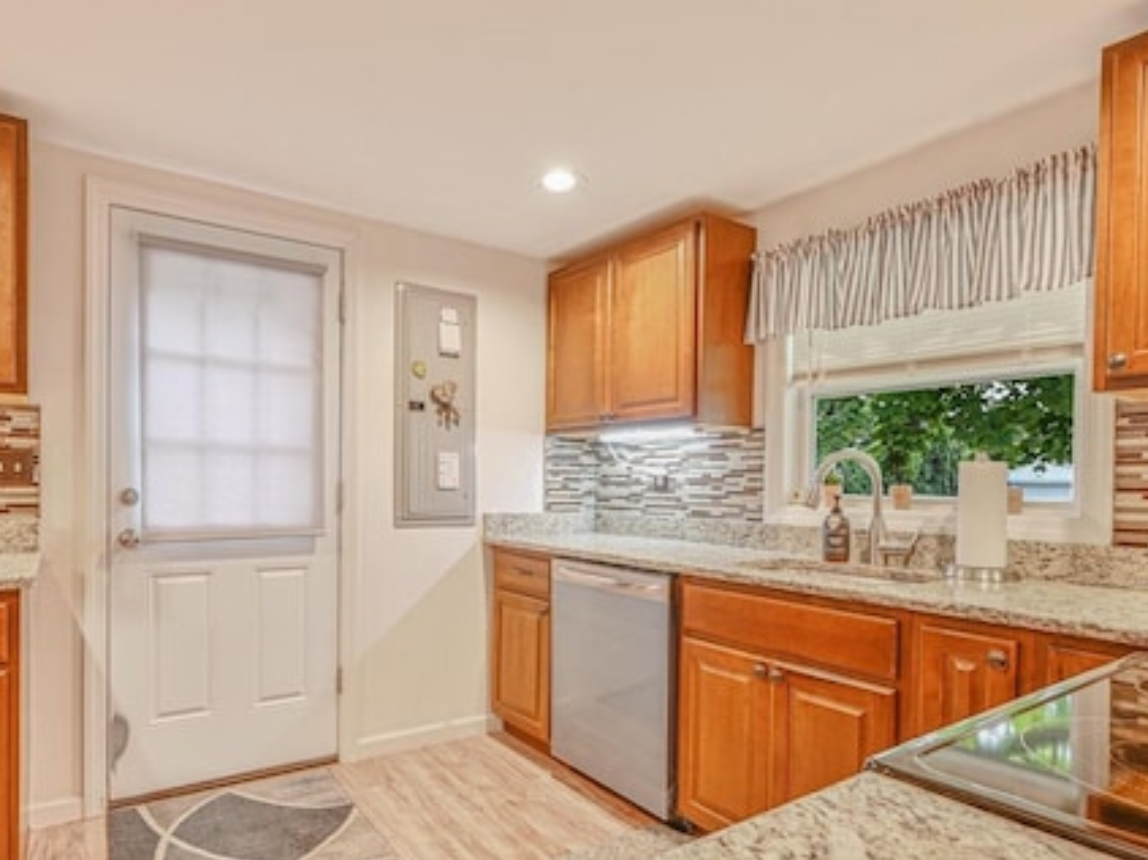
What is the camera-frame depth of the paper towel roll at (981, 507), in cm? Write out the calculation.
Edges: (984, 455), (980, 573)
Physical size parallel to the image plane ~ 30.7 cm
Size in pixels = sqrt((984 - 980)**2 + (573 - 455)**2) = 118 px
Focal length ~ 720 px
Distance = focal length * physical size / size in pixels = 720 * 30.7 / 118 = 187.3 cm
